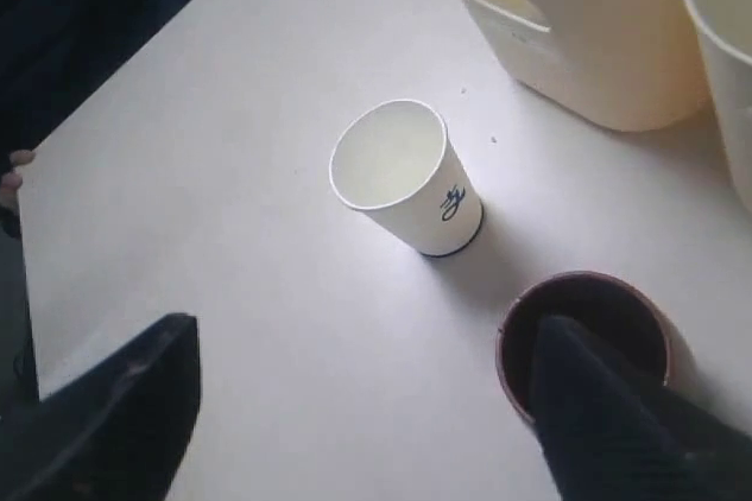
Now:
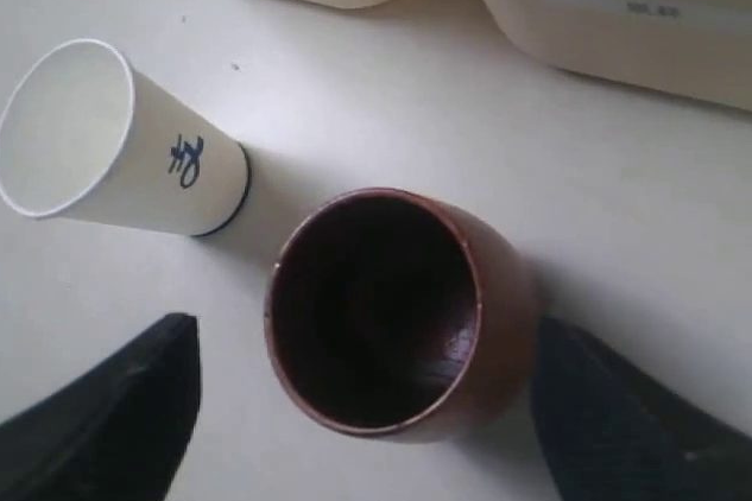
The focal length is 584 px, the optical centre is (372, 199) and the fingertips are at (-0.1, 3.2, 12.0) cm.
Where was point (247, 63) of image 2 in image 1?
[504, 140]
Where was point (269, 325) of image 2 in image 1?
[499, 338]
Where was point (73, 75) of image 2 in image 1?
[395, 120]
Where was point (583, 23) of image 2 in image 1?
out of view
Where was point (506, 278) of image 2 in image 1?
[683, 372]
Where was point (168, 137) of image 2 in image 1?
[449, 183]
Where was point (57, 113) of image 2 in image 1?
[374, 141]
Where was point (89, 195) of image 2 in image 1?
[392, 206]
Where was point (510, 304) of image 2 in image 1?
[682, 388]
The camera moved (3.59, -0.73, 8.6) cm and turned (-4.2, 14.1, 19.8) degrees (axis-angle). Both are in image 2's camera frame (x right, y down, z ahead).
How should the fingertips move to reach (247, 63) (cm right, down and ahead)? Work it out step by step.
Same point in image 1: (504, 140)
Lens distortion: small
Without the rotation = (504, 140) rotated by (4.2, -14.1, -19.8) degrees = (327, 82)
Shift in x = 327 - 247 = 80 px
Pixels from centre = 327 - 372 = -45 px
Depth = (focal length * move right - pixels from centre * move ahead) / shift = (584 * 3.59 - (-45) * 8.6) / 80 = (2096.56 - (-387)) / 80 = 2483.56 / 80 = 31.0 cm
Right of the camera = (x - centre x) * depth / focal length = (247 - 372) * 31.0 / 584 = -6.6 cm
Down from the camera = (y - centre y) * depth / focal length = (63 - 199) * 31.0 / 584 = -7.2 cm
Offset = (right, down, depth) - fingertips = (-6.6, -7.2, 31.0) - (-0.1, 3.2, 12.0) = (-6.5, -10.4, 19.0) cm
If I closed now, would that point be between the fingertips? no
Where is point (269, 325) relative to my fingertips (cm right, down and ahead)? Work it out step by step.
Same point in image 1: (499, 338)
Lens distortion: small
Without the rotation = (499, 338) rotated by (4.2, -14.1, -19.8) degrees = (386, 266)
Shift in x = 386 - 269 = 117 px
Pixels from centre = 386 - 372 = 14 px
Depth = (focal length * move right - pixels from centre * move ahead) / shift = (584 * 3.59 - 14 * 8.6) / 117 = (2096.56 - 120.4) / 117 = 1976.16 / 117 = 16.9 cm
Right of the camera = (x - centre x) * depth / focal length = (269 - 372) * 16.9 / 584 = -3.0 cm
Down from the camera = (y - centre y) * depth / focal length = (325 - 199) * 16.9 / 584 = 3.6 cm
Offset = (right, down, depth) - fingertips = (-3.0, 3.6, 16.9) - (-0.1, 3.2, 12.0) = (-2.9, 0.4, 4.9) cm
If I closed now, would that point be between the fingertips? no
